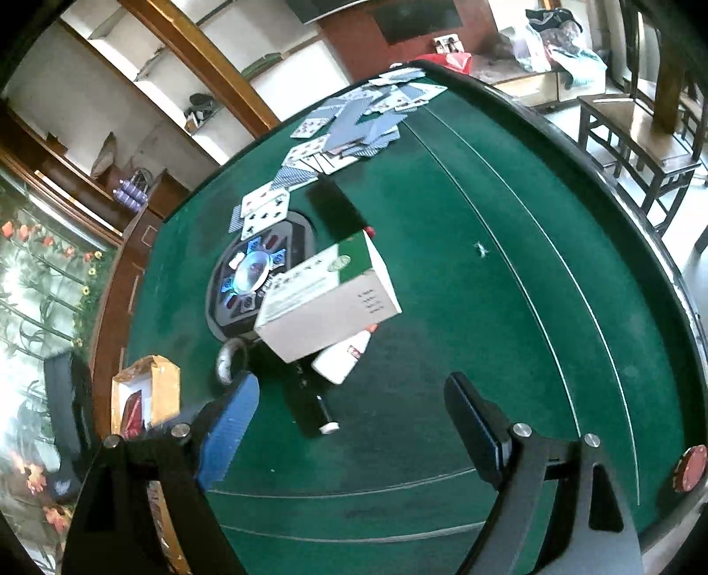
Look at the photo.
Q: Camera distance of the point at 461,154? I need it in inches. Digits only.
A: 10.4
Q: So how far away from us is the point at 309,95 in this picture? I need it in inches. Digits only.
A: 48.2
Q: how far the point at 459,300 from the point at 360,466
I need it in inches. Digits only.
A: 6.0
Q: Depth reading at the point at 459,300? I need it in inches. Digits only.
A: 8.1
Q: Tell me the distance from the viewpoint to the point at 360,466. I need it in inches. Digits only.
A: 7.3
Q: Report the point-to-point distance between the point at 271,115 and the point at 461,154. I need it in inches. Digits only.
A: 56.2
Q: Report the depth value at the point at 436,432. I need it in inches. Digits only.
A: 6.8
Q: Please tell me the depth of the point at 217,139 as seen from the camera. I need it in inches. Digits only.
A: 49.0
